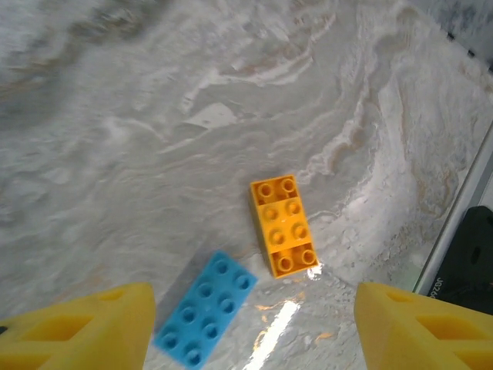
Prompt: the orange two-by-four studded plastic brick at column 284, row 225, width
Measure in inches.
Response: 1.3 inches

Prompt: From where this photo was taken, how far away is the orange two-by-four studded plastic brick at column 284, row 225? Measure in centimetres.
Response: 19.8 centimetres

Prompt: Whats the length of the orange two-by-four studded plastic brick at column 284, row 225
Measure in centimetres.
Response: 6.3 centimetres

